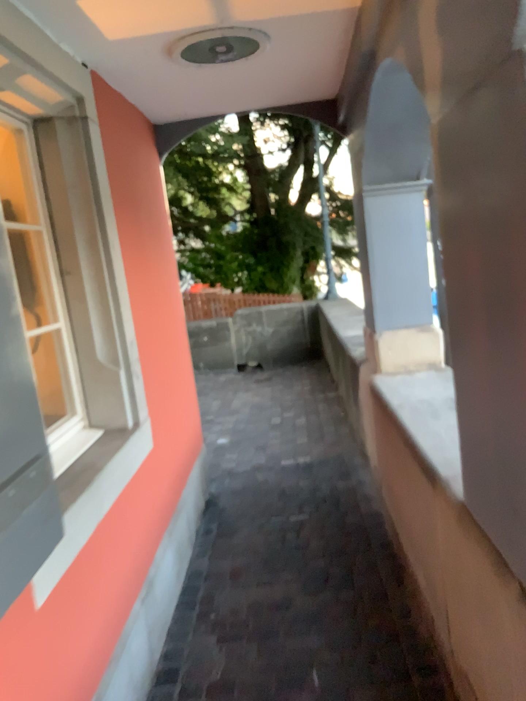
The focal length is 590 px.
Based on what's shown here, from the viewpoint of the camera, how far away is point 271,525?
3.08 metres

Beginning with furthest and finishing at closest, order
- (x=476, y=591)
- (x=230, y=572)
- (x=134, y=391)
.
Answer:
1. (x=230, y=572)
2. (x=134, y=391)
3. (x=476, y=591)

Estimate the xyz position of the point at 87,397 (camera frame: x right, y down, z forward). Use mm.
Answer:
(-665, 207, 2256)

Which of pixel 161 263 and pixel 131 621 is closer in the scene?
pixel 131 621

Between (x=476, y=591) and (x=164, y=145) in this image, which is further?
(x=164, y=145)

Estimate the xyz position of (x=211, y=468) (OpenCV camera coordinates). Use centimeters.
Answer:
(-35, 86, 404)

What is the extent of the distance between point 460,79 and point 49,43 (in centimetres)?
135

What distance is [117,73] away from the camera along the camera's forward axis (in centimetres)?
238

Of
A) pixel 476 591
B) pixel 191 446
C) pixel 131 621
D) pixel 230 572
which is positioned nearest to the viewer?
pixel 476 591

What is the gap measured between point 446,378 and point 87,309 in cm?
177

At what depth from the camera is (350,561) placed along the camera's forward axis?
8.69 feet

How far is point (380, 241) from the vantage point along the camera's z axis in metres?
2.99

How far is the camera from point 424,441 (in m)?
2.05

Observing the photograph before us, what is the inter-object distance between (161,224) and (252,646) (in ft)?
6.28

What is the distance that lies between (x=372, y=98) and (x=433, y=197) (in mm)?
1150

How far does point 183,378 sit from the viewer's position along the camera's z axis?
337 centimetres

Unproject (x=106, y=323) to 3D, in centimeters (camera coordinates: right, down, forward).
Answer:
(-60, -8, 228)

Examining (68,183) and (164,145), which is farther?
(164,145)

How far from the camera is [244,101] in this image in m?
2.96

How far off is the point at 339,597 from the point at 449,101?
193 centimetres

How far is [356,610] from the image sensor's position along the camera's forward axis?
2.29 m

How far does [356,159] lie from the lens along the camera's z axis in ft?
9.30

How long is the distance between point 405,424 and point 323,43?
1508 mm
